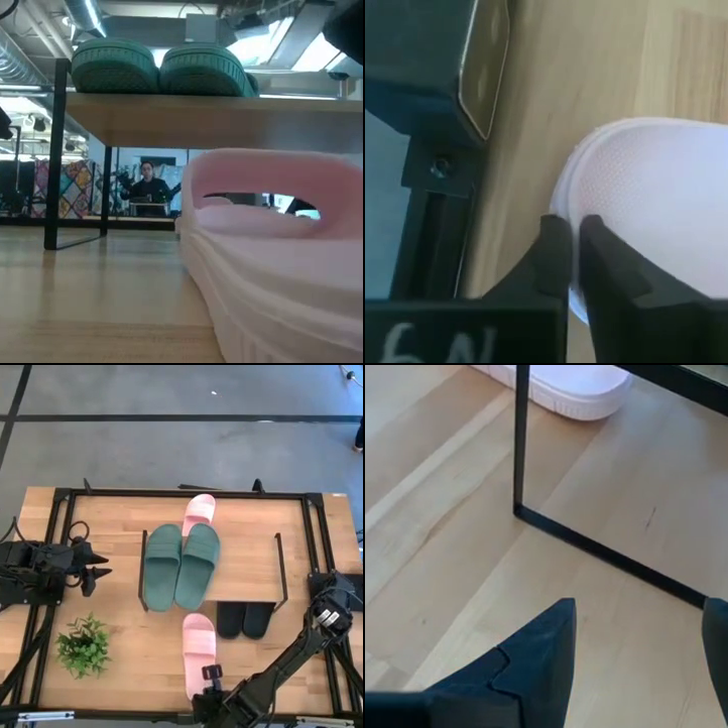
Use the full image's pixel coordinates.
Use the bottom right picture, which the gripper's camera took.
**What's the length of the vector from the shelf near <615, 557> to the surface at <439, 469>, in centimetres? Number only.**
14.8

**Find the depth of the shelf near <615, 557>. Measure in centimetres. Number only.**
27.8

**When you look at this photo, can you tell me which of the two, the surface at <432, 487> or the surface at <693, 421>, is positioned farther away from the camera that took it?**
surface at <693, 421>

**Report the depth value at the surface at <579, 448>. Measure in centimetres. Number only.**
33.7

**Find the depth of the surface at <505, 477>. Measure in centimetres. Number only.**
31.2

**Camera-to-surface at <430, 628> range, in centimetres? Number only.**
24.3

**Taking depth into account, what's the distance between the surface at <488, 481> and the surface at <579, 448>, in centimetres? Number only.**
8.4

